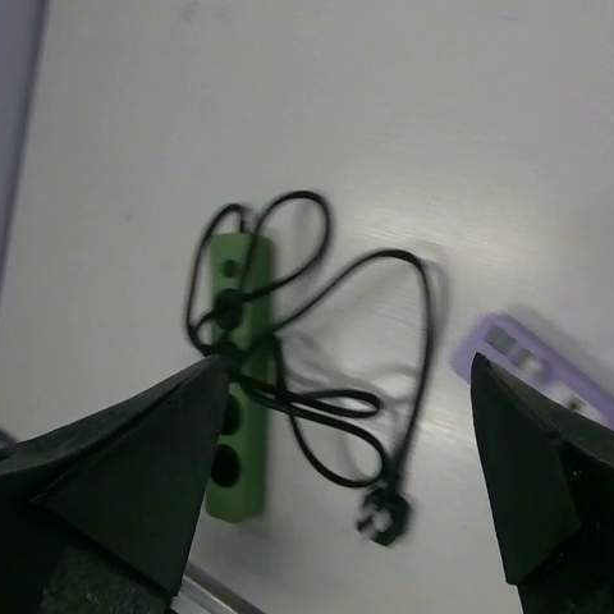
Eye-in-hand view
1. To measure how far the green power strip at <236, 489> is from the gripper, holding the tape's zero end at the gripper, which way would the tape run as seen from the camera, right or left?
Left.
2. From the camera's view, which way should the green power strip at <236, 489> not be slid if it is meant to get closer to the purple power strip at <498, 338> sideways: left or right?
Left.
